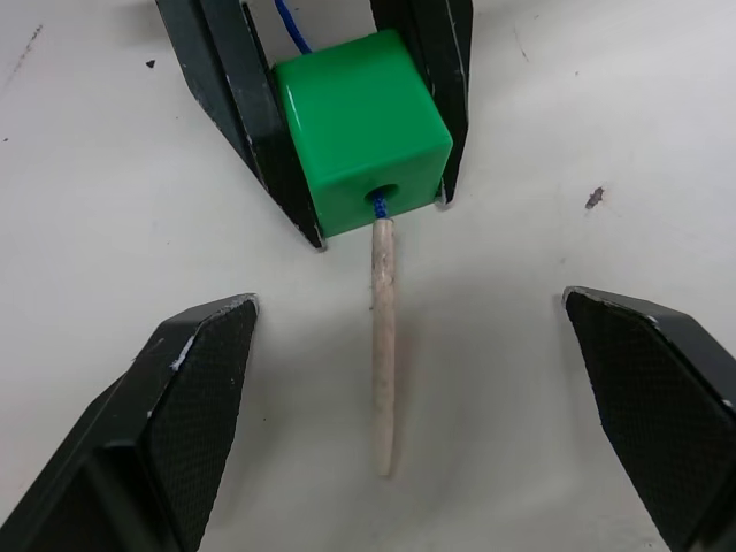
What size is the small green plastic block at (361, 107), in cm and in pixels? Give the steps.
Real span: about 3.7 cm
Opposite edges: (342, 45), (396, 214)
Apparent span = sqrt((396 - 342)^2 + (214 - 45)^2) = 177 px
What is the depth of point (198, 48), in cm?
8.1
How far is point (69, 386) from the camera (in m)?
0.094
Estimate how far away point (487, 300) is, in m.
0.103
